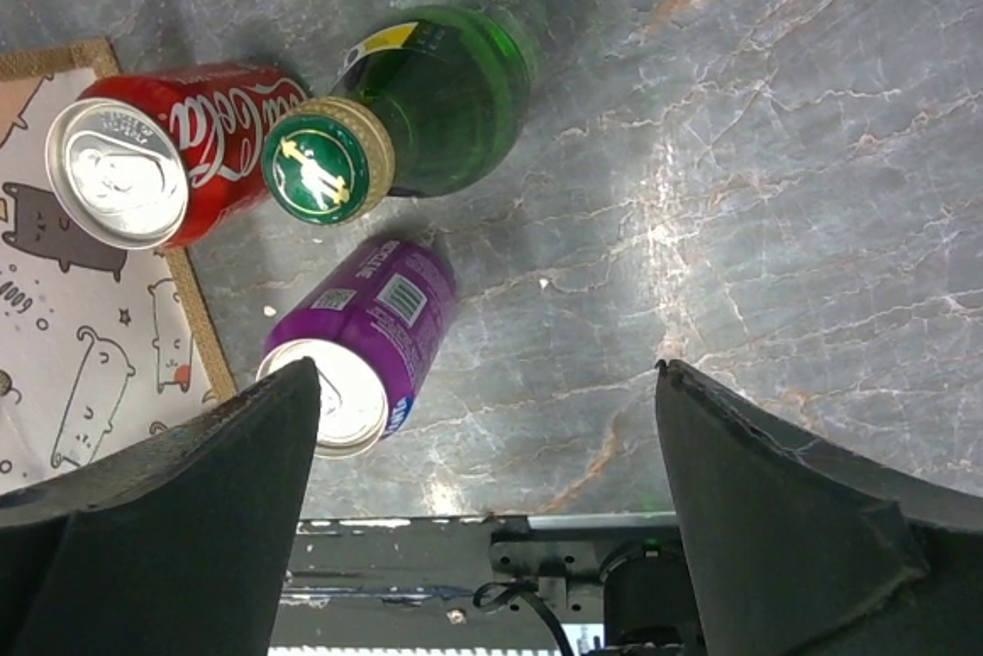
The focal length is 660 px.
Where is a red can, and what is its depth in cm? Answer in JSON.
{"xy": [151, 160], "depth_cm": 22.7}
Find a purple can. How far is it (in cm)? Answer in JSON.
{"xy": [370, 326], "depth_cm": 25.8}
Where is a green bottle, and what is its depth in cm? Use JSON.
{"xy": [422, 111], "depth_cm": 18.0}
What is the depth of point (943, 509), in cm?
6.9
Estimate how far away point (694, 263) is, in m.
0.33
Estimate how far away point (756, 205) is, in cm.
31.6
